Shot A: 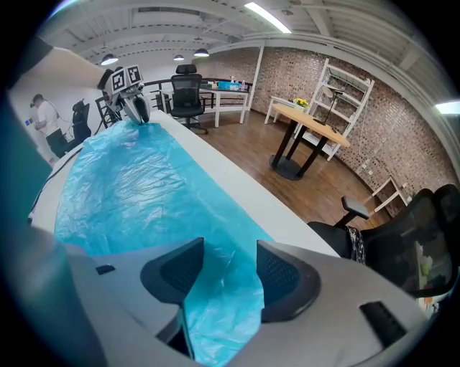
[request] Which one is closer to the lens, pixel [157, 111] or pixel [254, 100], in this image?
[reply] pixel [157, 111]
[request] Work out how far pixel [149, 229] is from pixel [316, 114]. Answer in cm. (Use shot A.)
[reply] 358.2
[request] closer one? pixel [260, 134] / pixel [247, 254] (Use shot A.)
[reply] pixel [247, 254]
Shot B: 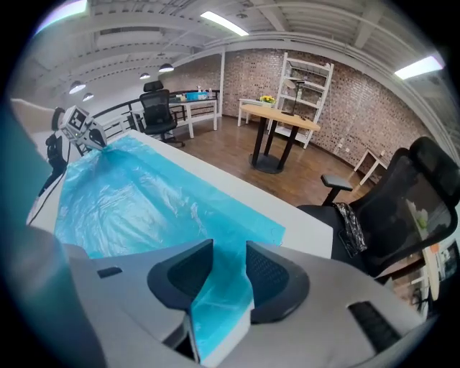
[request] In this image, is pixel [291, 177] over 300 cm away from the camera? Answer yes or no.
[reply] No
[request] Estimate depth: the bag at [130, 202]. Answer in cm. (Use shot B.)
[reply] 13.4
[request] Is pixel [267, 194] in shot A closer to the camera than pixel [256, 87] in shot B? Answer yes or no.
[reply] Yes
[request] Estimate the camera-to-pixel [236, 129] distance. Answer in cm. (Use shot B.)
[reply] 263.4
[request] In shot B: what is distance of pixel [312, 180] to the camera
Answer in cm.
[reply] 144.3
